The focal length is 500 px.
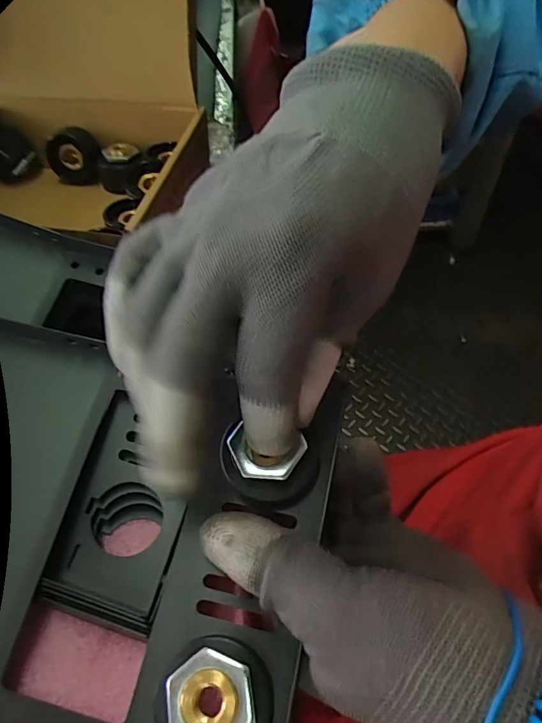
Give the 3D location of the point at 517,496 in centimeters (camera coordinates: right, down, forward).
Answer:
(14.8, 8.2, 30.6)

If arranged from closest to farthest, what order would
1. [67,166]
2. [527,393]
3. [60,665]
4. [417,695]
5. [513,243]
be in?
[417,695], [60,665], [67,166], [527,393], [513,243]

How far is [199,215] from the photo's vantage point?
0.519 feet

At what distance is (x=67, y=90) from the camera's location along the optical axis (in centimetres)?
40.0

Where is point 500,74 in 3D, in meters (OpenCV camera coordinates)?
(0.101, -0.127, 0.233)

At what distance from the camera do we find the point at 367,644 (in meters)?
0.134

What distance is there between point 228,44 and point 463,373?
947 millimetres

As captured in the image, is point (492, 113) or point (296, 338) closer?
point (296, 338)

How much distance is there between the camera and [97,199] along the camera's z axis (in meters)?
0.425

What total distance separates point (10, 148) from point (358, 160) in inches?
14.65

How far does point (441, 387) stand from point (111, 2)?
1.026m

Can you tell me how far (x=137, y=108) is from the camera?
0.400m

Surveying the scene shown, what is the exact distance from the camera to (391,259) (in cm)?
16.6

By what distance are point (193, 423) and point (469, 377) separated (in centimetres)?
126.3

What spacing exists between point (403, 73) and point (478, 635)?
0.556 feet

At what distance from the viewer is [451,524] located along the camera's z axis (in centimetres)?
34.2

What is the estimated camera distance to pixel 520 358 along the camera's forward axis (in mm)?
1349

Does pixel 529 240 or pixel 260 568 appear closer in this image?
pixel 260 568

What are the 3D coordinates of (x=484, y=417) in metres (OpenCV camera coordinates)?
(0.496, 0.133, 1.186)

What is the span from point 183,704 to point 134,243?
0.495 ft

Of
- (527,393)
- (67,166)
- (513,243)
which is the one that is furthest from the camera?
(513,243)

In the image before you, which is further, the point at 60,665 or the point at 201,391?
the point at 60,665

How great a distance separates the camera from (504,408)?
1308 millimetres
